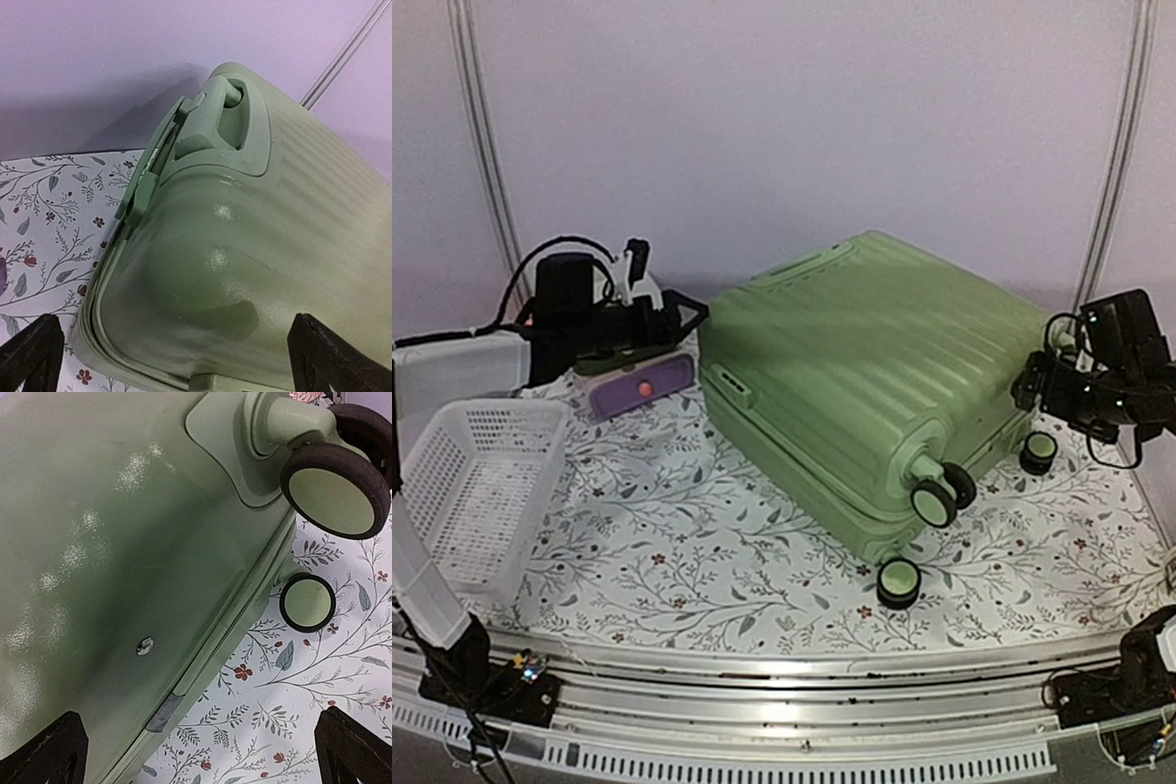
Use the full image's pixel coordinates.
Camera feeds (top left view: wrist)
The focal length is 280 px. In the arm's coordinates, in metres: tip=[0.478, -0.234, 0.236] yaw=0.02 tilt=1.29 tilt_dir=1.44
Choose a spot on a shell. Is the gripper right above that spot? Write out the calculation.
Shell: at (260, 269)
Where the gripper would land: (79, 382)
Offset right in the picture: about 0.038 m
Offset up in the picture: about 0.030 m
Picture right, in the arm's axes = (cos(yaw), sin(yaw)) = (cos(0.02), sin(0.02)) = (1.000, 0.020)
Picture up, in the arm's axes = (-sin(yaw), cos(yaw)) = (-0.020, 1.000)
Move = offset right * picture right + offset up * picture up = 0.038 * (1.000, 0.020) + 0.030 * (-0.020, 1.000) = (0.037, 0.031) m
Target = tip + move = (0.478, -0.234) + (0.037, 0.031) = (0.515, -0.203) m
Length of the move = sqrt(0.037^2 + 0.031^2) = 0.048 m
Lined up (within 0.02 m)? 0.048 >= 0.02, so no
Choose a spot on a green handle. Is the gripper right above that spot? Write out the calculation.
Green handle: at (203, 123)
Where the gripper would land: (79, 382)
Offset right in the picture: about 0.019 m
Offset up in the picture: about 0.152 m
Picture right, in the arm's axes = (cos(yaw), sin(yaw)) = (cos(0.02), sin(0.02)) = (1.000, 0.020)
Picture up, in the arm's axes = (-sin(yaw), cos(yaw)) = (-0.020, 1.000)
Move = offset right * picture right + offset up * picture up = 0.019 * (1.000, 0.020) + 0.152 * (-0.020, 1.000) = (0.016, 0.152) m
Target = tip + move = (0.478, -0.234) + (0.016, 0.152) = (0.494, -0.082) m
Length of the move = sqrt(0.016^2 + 0.152^2) = 0.153 m
Lined up (within 0.02 m)? 0.153 >= 0.02, so no
